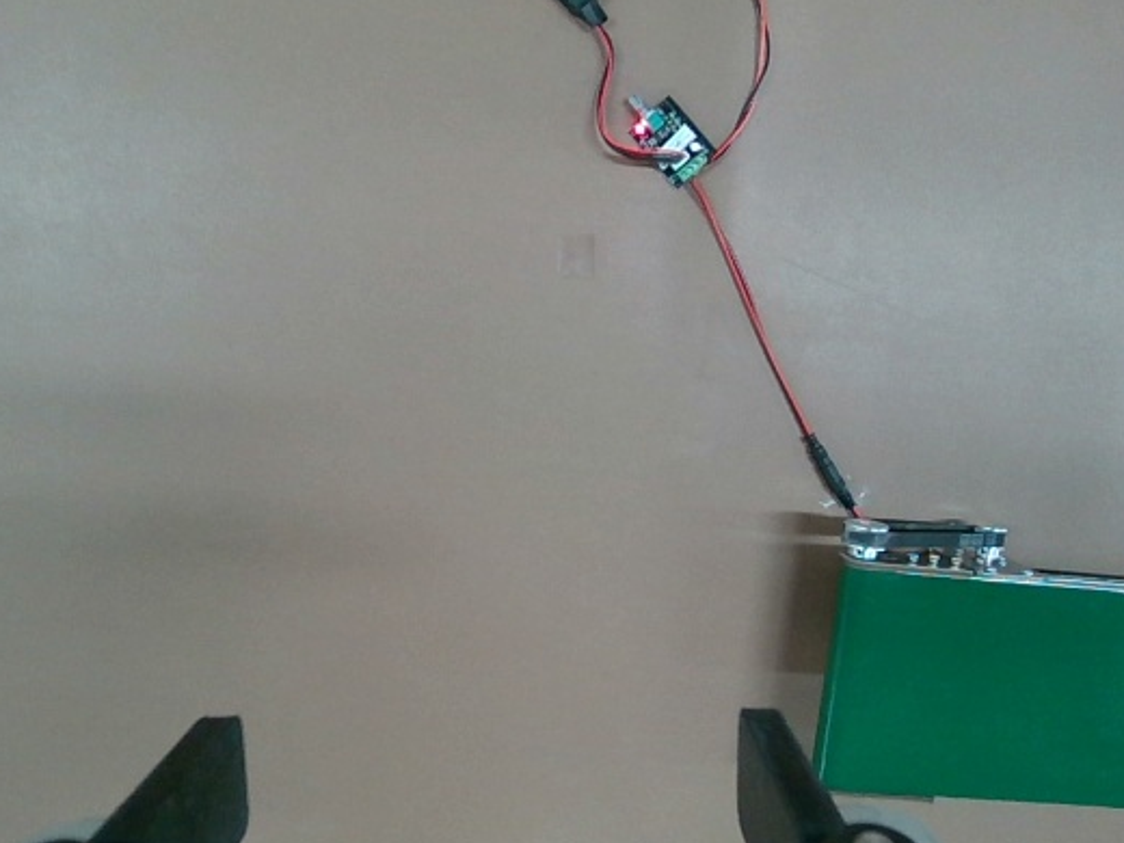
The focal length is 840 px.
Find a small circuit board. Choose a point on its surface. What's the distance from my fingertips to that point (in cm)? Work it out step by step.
Where the fingertips would meet: pixel (496, 732), depth ≈ 16.4 cm
Small circuit board: pixel (660, 126), depth ≈ 54.1 cm
Forward = object depth - fingertip depth = 54.1 - 16.4 = 37.7 cm
Right of the fingertips ≈ 8.2 cm
Down from the fingertips ≈ -24.9 cm
Total distance = sqrt(forward^2 + right^2 + down^2) = sqrt(37.7^2 + 8.2^2 + (-24.9)^2) = 45.9 cm
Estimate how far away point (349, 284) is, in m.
0.550
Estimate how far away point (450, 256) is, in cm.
55.1
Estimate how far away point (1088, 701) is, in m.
0.541
